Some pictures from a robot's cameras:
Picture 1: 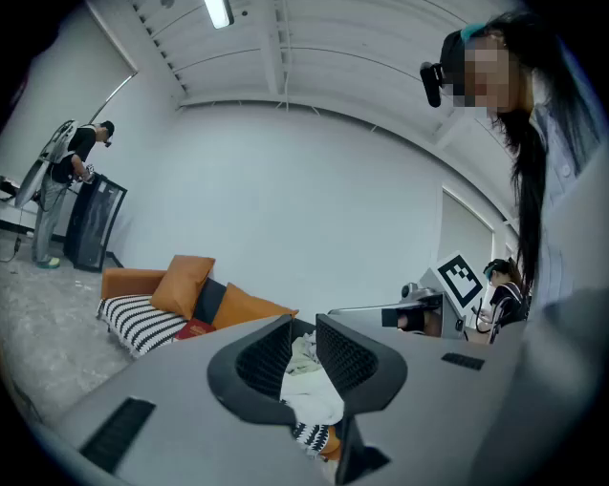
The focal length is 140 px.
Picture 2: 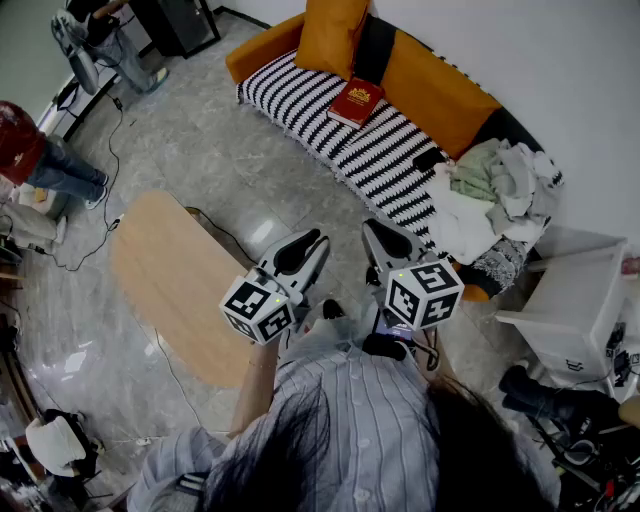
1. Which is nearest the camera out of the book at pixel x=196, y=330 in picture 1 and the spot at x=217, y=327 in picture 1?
book at pixel x=196, y=330 in picture 1
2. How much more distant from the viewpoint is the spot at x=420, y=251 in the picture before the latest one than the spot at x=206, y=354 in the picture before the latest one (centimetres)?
107.1
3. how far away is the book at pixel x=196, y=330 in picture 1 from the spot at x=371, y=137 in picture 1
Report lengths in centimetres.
233.1
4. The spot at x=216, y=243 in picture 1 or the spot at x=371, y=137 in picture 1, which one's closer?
spot at x=216, y=243 in picture 1
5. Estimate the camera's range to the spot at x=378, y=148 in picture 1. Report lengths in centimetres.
131.1
